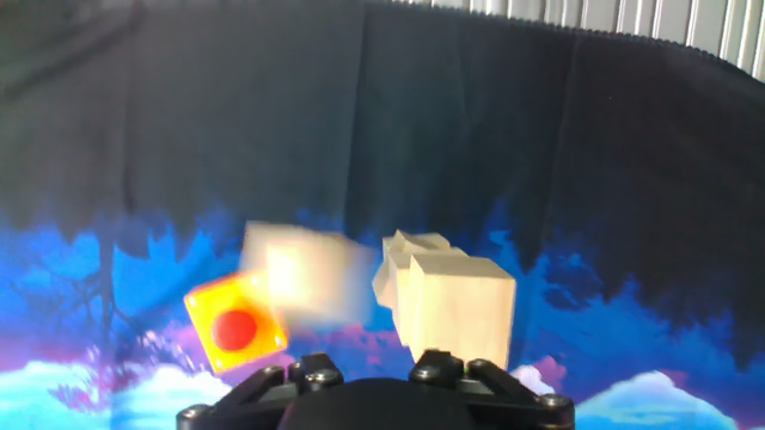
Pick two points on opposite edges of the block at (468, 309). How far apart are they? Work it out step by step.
Real size ≈ 6.0 cm
Opposite edges: (414, 305), (512, 314)
Size in pixels = √((512 − 414)² + (314 − 305)²) = 98 px
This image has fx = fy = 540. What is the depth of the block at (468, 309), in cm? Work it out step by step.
Depth = focal length × real size / size in pixels = 540 × 6.0 / 98 = 33.1 cm
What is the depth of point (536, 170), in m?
0.57
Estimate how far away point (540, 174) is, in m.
0.57
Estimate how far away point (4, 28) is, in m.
0.51
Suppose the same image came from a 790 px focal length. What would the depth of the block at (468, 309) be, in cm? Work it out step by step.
Depth = focal length × real size / size in pixels = 790 × 6.0 / 98 = 48.4 cm
